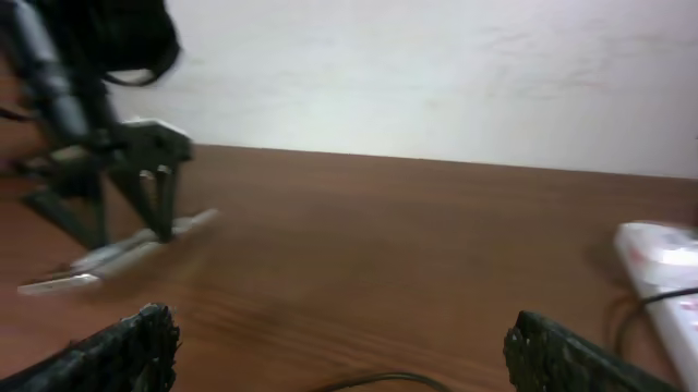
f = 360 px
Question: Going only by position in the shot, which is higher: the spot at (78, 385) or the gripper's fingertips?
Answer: the gripper's fingertips

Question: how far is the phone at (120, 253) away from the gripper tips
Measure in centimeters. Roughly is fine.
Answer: 26 centimeters

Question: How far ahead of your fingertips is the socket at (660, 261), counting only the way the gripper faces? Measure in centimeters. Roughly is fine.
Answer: 17 centimeters

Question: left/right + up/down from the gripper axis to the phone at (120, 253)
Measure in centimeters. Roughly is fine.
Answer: 18 centimeters to the left / 9 centimeters down

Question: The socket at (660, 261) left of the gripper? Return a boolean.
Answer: false

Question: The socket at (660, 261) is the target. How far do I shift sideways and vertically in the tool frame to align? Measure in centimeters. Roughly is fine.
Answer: 26 centimeters to the right / 10 centimeters down

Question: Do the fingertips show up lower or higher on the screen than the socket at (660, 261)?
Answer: lower

